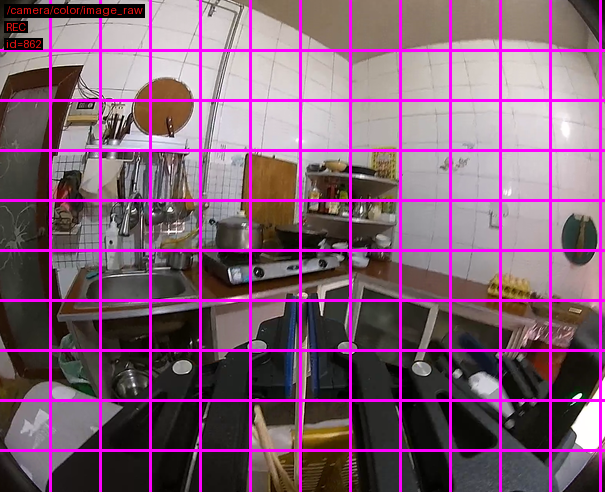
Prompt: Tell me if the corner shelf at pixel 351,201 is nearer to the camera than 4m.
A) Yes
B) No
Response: A)

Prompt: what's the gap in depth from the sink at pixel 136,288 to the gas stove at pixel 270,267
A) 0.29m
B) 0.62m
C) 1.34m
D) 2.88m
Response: A)

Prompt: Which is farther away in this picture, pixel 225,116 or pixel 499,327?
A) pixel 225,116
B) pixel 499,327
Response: A)

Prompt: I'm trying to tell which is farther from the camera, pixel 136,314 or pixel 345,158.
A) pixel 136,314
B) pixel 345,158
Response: B)

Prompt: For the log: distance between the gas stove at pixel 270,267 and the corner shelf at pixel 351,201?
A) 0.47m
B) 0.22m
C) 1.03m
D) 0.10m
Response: C)

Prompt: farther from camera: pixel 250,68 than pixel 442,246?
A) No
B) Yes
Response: A)

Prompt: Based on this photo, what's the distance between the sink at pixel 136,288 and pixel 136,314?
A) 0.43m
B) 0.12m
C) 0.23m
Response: C)

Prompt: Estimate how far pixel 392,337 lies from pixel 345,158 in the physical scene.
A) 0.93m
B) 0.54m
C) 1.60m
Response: C)

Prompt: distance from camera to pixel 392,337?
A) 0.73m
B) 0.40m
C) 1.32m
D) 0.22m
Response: C)

